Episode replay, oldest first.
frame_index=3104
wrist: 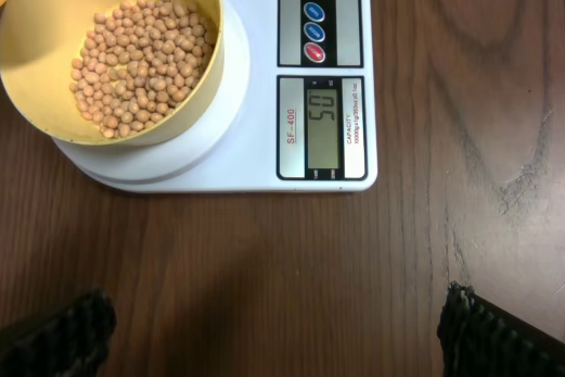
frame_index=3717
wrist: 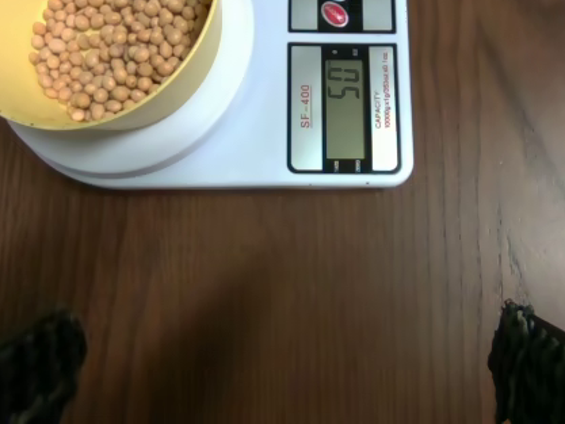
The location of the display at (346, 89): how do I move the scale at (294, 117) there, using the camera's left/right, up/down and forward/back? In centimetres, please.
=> 2.6 centimetres to the right, 1.4 centimetres up, 0.3 centimetres forward.
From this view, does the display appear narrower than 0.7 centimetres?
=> No.
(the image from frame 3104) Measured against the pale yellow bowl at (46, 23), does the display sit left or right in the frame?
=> Right.
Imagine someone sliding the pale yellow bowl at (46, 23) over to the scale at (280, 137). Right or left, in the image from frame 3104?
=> Right.
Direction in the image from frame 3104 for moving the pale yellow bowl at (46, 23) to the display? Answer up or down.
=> Down.
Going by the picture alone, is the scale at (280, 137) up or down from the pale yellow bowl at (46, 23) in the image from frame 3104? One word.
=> Down.
